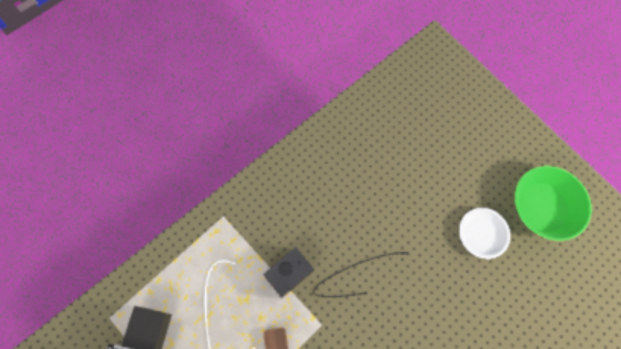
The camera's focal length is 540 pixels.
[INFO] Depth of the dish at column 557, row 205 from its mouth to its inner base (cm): 4.4
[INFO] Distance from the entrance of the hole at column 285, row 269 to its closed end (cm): 1.8
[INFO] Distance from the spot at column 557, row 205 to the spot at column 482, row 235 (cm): 17.2
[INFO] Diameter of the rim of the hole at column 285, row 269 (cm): 2.7
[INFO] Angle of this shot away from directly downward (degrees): 16
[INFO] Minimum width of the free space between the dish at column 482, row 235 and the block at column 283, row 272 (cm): 29.0
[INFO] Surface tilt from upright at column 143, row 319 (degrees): 90
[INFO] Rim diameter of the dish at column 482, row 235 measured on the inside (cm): 8.8
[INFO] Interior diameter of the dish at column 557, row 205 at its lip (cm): 13.9
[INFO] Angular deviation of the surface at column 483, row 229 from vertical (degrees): 90
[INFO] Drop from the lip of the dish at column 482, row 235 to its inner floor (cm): 1.6
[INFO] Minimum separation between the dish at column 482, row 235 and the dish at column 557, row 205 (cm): 2.8
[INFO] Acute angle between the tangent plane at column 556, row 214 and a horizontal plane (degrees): 0
